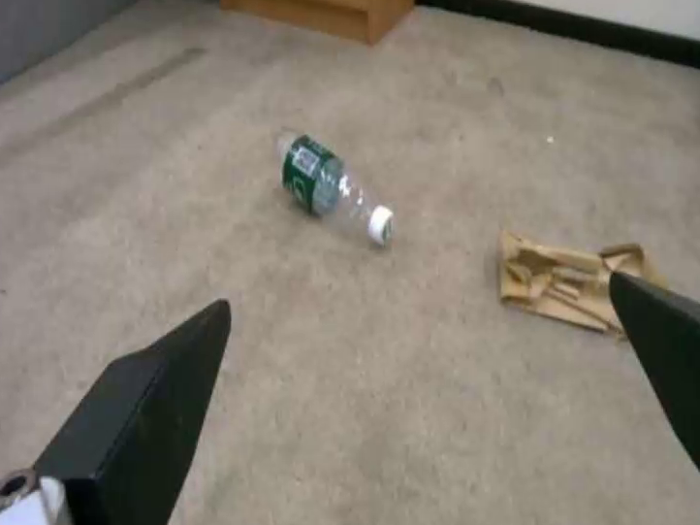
depth at the crumpled tan paper wrapper located at (569,281) ... 49.2 cm.
the surface at (466,234) distance from viewpoint ... 60.4 cm.
d(the surface at (448,183), the crumpled tan paper wrapper located at (569,281)) ... 23.2 cm.
the surface at (87,463) distance from viewpoint ... 7.9 cm.
closer: the surface at (205,360) or the surface at (623,357) ... The surface at (205,360).
